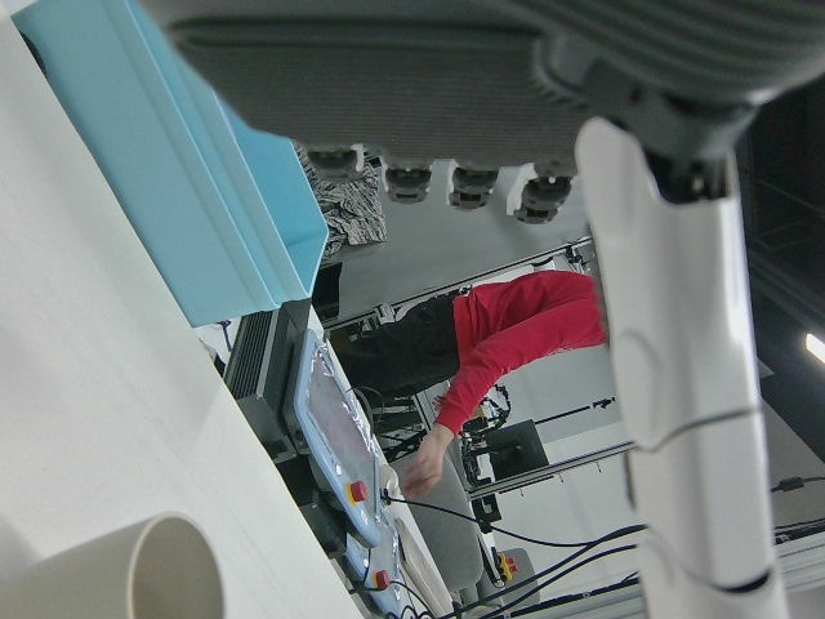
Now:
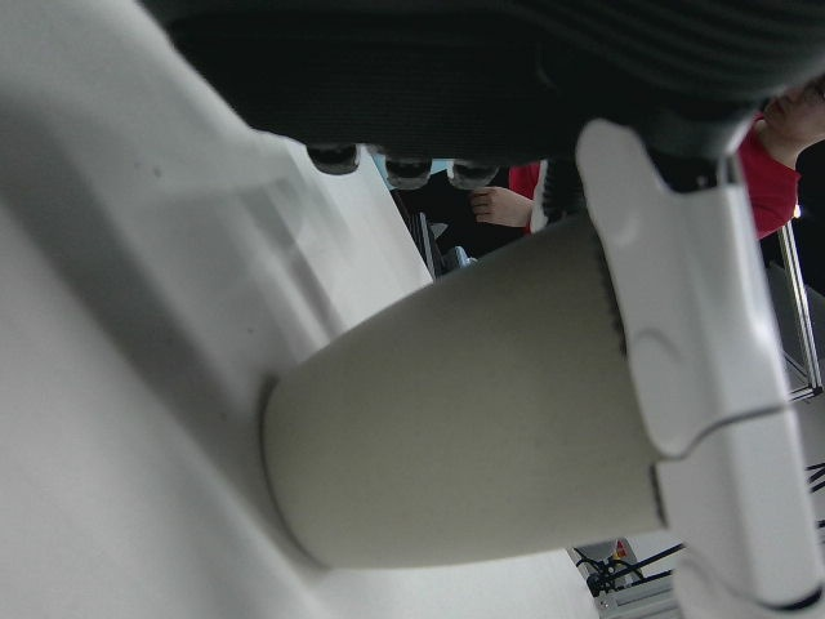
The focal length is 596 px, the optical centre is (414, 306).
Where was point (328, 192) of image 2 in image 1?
[77, 392]
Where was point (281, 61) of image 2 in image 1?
on the gripper
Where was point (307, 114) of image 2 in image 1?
on the gripper
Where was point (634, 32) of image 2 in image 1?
on the gripper
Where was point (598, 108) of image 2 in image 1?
on the gripper
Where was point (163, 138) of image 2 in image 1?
out of view
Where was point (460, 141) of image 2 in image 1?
on the gripper
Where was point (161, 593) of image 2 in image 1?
out of view
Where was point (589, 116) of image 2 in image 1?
on the gripper
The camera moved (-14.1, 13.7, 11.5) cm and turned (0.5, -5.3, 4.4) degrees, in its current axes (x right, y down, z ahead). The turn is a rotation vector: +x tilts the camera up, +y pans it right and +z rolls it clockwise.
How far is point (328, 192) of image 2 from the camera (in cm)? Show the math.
In image 1: (77, 392)
Lens distortion: small
With the camera's turn undone = (77, 392) rotated by (-0.5, 5.3, -4.4) degrees = (153, 416)
Disparity in y = 416 - 192 = 224 px
Pixels from centre = 416 - 306 = 110 px
Depth = (focal length × move down - pixels from centre × move ahead) / disparity = (596 × 13.7 - 110 × 11.5) / 224 = (8165.2 - 1265) / 224 = 6900.2 / 224 = 30.8 cm
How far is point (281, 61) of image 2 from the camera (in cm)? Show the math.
In image 1: it moves with the camera, so can't triangulate
Estimated depth ≈ 8.2 cm
